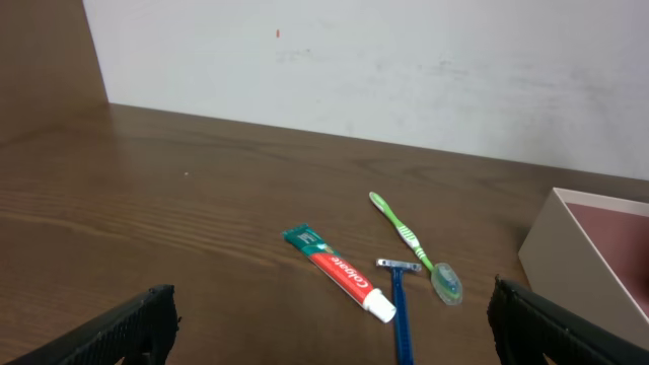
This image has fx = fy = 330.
* **tool tip to the green toothbrush along axis:** 171 mm
* **the toothpaste tube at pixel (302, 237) left/right from fingers:** 26 mm left
* **the green toothbrush side relative to gripper (left/right):** right
* **the toothpaste tube z-depth:** 351 mm
